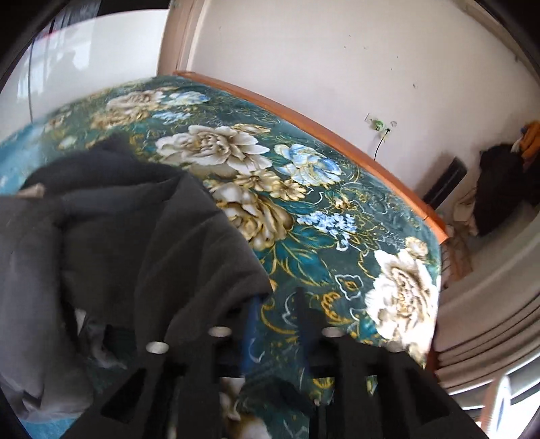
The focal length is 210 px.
[request] how far is the spot at (436, 143) from the dark grey garment at pixel (135, 236) in real life
(in cm) Round it.
[reply] 197
[request] need distance the spot at (299, 396) to the floral teal bedspread at pixel (304, 209)
(in cm) Round it.
[reply] 33
[request] Point to a socket, then give the depth in cm.
[reply] (378, 125), 141 cm
[request] How far does the spot at (131, 377) lie from the point of view of this shot in cm? Round it.
[reply] 4
